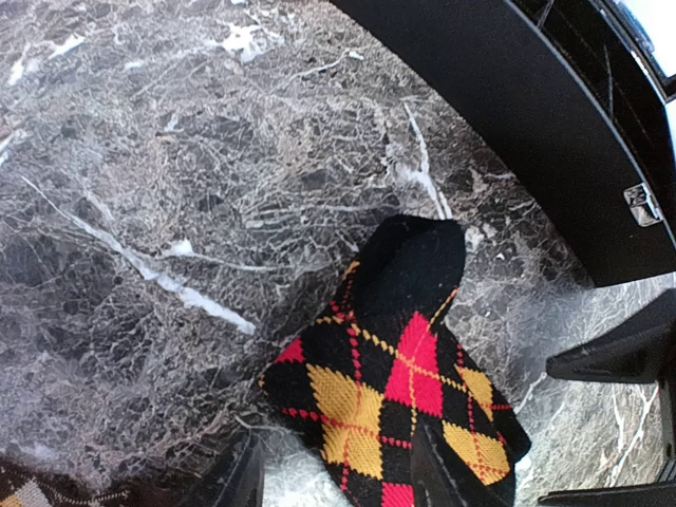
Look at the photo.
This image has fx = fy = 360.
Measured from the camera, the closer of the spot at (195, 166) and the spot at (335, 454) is the spot at (335, 454).
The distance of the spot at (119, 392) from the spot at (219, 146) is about 106 millimetres.
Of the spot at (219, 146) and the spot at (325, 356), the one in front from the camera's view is the spot at (325, 356).
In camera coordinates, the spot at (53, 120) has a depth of 118 millimetres.
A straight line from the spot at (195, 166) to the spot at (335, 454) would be 124 millimetres long.
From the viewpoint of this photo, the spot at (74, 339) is 108 millimetres away.
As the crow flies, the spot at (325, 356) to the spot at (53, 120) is 150 millimetres.
